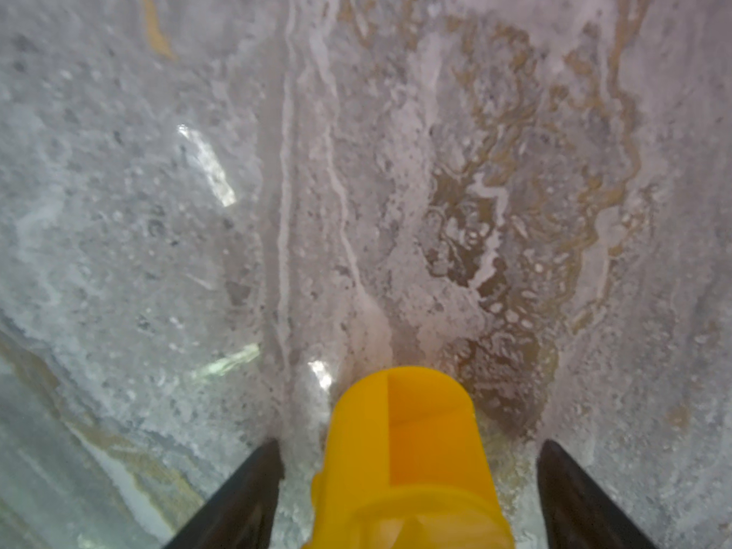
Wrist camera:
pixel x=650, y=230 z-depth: 0.074 m.
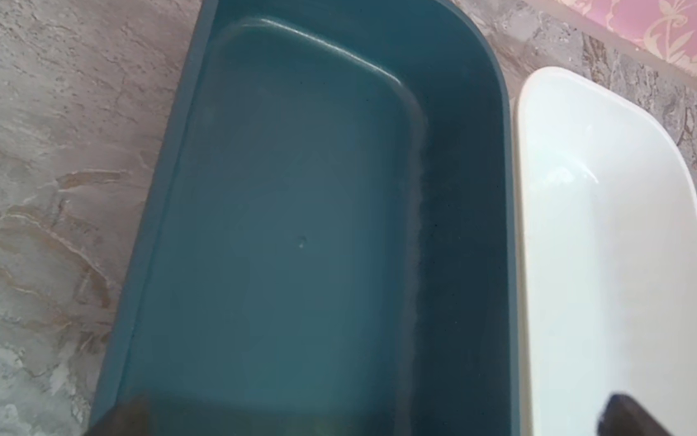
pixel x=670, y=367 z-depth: 0.346 m.
